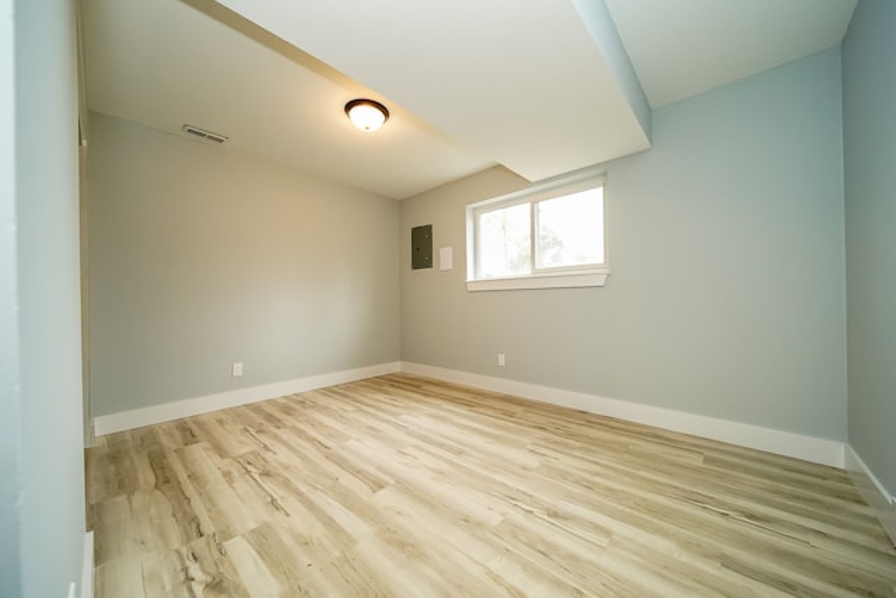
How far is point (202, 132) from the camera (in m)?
2.502
